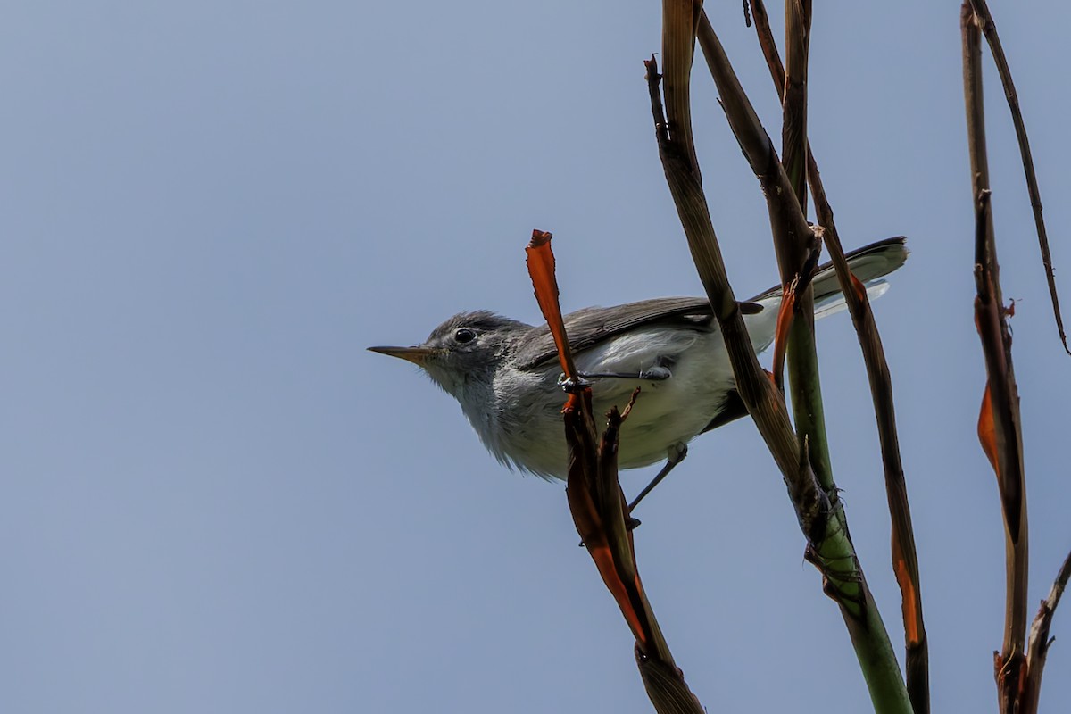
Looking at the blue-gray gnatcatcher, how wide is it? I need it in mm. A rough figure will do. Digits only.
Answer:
31
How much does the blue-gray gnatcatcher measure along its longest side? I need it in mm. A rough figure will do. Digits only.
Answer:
107
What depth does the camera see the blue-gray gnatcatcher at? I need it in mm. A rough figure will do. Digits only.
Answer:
315
